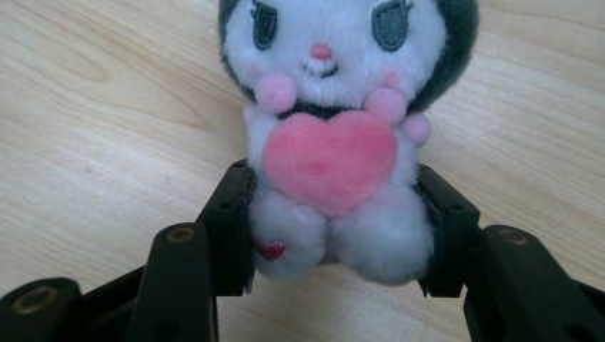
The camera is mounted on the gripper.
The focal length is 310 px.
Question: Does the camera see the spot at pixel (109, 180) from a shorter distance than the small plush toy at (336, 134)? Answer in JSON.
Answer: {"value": false}

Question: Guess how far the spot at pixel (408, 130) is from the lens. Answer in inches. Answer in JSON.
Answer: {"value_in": 2.9}

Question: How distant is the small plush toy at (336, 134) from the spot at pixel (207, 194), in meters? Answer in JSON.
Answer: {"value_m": 0.089}

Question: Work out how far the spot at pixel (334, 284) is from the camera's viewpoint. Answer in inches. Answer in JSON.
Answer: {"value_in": 5.4}

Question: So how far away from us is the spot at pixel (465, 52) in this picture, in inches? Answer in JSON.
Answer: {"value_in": 2.5}

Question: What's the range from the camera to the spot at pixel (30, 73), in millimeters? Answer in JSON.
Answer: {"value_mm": 131}

